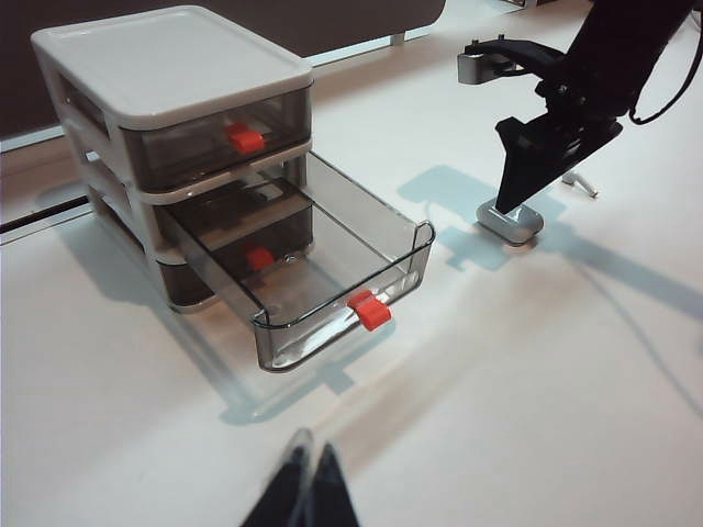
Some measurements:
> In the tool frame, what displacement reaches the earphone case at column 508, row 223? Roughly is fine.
5 in right; 4 in down; 14 in forward
